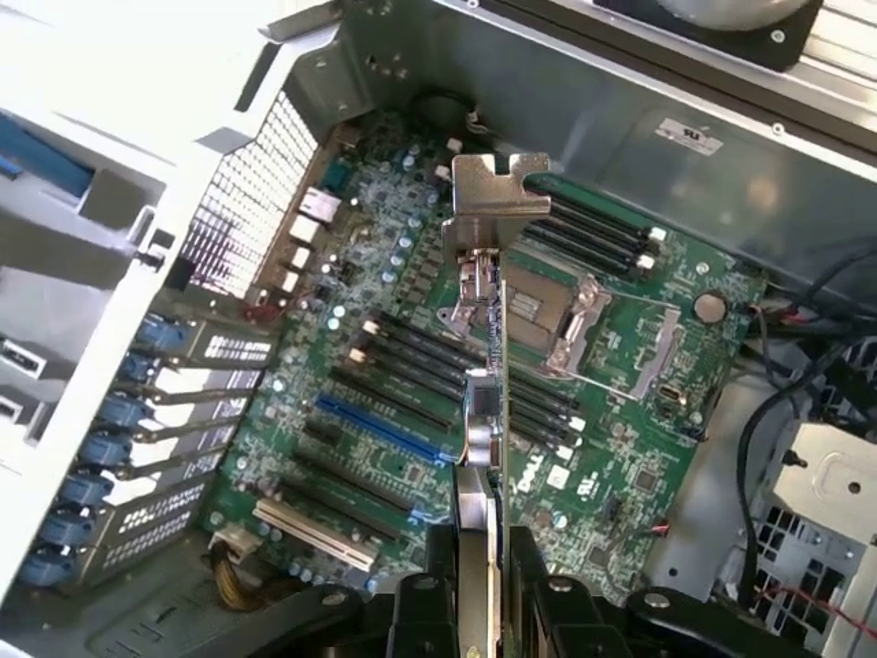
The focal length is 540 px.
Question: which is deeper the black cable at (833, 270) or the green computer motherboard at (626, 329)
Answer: The green computer motherboard is farther.

